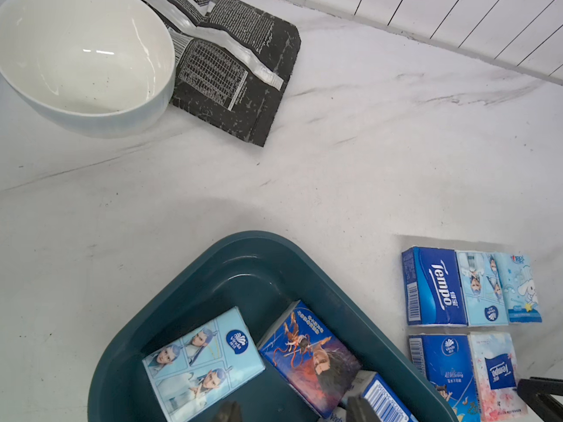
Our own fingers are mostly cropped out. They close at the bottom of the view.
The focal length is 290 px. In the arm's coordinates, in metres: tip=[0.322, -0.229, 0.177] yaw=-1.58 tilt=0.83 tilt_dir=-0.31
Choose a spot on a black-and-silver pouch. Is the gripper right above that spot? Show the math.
Black-and-silver pouch: pixel (239, 71)
Spot straight below the gripper: (231, 374)
Offset right in the image ≈ -0.005 m (measured parallel to the ground, though from here the point appears right of the landing spot)
Offset up in the image ≈ 0.267 m
Image right, in the arm's axes = (cos(yaw), sin(yaw)) = (cos(-1.58), sin(-1.58)) = (-0.009, -1.000)
Image up, in the arm's axes = (-sin(yaw), cos(yaw)) = (1.000, -0.009)
Move = offset right × image right + offset up × image up = -0.005 × (-0.009, -1.000) + 0.267 × (1.000, -0.009) = (0.267, 0.003) m
Goal = tip + move = (0.322, -0.229) + (0.267, 0.003) = (0.589, -0.226) m
Distance to move = √(0.267² + 0.003²) = 0.267 m
Lined up (within 0.02 m)? 0.267 ≥ 0.02, so no
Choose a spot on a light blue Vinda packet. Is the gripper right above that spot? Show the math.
Light blue Vinda packet: pixel (201, 366)
Spot straight below the gripper: (231, 374)
Offset right in the image ≈ -0.021 m
Offset up in the image ≈ 0.006 m
Image right, in the arm's axes = (cos(yaw), sin(yaw)) = (cos(-1.58), sin(-1.58)) = (-0.009, -1.000)
Image up, in the arm's axes = (-sin(yaw), cos(yaw)) = (1.000, -0.009)
Move = offset right × image right + offset up × image up = -0.021 × (-0.009, -1.000) + 0.006 × (1.000, -0.009) = (0.006, 0.021) m
Goal = tip + move = (0.322, -0.229) + (0.006, 0.021) = (0.328, -0.208) m
Distance to move = √(0.006² + 0.021²) = 0.022 m
Lined up (within 0.02 m)? 0.022 ≥ 0.02, so no
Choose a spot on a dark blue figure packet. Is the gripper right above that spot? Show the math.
Dark blue figure packet: pixel (306, 357)
Spot straight below the gripper: (231, 374)
Offset right in the image ≈ 0.056 m
Offset up in the image ≈ 0.011 m
Image right, in the arm's axes = (cos(yaw), sin(yaw)) = (cos(-1.58), sin(-1.58)) = (-0.009, -1.000)
Image up, in the arm's axes = (-sin(yaw), cos(yaw)) = (1.000, -0.009)
Move = offset right × image right + offset up × image up = 0.056 × (-0.009, -1.000) + 0.011 × (1.000, -0.009) = (0.010, -0.056) m
Goal = tip + move = (0.322, -0.229) + (0.010, -0.056) = (0.332, -0.285) m
Distance to move = √(0.010² + (-0.056)²) = 0.057 m
Lined up (within 0.02 m)? 0.057 ≥ 0.02, so no
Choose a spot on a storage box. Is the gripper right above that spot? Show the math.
Storage box: pixel (239, 276)
Spot straight below the gripper: (231, 374)
Offset right in the image ≈ 0.006 m
Offset up in the image ≈ 0.073 m
Image right, in the arm's axes = (cos(yaw), sin(yaw)) = (cos(-1.58), sin(-1.58)) = (-0.009, -1.000)
Image up, in the arm's axes = (-sin(yaw), cos(yaw)) = (1.000, -0.009)
Move = offset right × image right + offset up × image up = 0.006 × (-0.009, -1.000) + 0.073 × (1.000, -0.009) = (0.073, -0.007) m
Goal = tip + move = (0.322, -0.229) + (0.073, -0.007) = (0.395, -0.236) m
Distance to move = √(0.073² + (-0.007)²) = 0.073 m
Lined up (within 0.02 m)? 0.073 ≥ 0.02, so no
